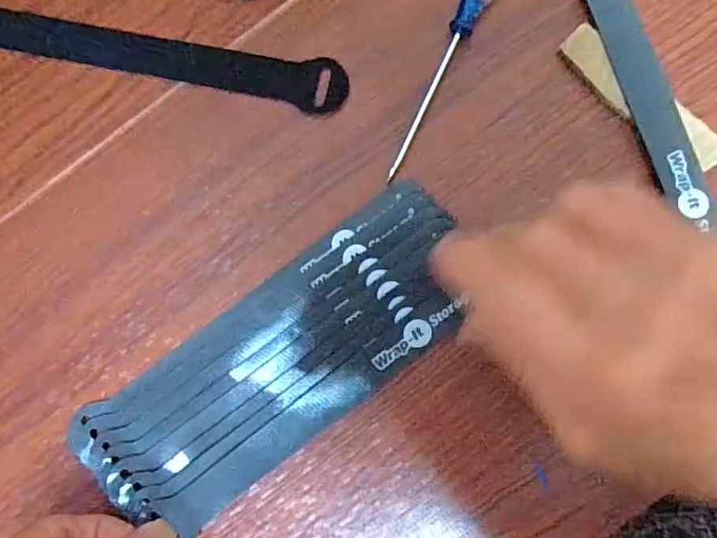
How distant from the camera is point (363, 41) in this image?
26.6cm

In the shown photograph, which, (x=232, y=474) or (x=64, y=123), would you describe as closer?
(x=232, y=474)

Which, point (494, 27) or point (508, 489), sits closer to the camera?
point (508, 489)

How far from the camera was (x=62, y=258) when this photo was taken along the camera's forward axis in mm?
273

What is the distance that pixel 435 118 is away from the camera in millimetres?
259

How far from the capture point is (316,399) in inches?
9.84

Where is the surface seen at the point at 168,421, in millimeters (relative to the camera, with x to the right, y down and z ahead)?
(-88, 71, 254)

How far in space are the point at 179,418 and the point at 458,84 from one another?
20.4 cm

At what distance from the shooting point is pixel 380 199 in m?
0.254

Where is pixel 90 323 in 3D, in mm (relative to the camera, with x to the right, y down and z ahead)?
(-128, 27, 268)

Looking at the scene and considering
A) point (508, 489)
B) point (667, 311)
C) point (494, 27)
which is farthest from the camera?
point (494, 27)

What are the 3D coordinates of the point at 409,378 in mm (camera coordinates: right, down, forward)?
(24, 50, 246)

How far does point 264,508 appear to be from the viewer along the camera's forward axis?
24.8 cm

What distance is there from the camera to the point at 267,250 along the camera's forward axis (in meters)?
0.263

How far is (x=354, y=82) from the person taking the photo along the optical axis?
0.869ft

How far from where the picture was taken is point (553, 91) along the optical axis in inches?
10.07

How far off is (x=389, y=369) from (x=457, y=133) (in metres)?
0.114

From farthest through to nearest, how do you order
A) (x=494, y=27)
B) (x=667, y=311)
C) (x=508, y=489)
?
(x=494, y=27) → (x=508, y=489) → (x=667, y=311)

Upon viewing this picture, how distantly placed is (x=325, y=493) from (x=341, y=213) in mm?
130

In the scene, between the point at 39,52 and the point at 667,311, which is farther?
the point at 39,52

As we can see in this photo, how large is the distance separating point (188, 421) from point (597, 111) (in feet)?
0.776
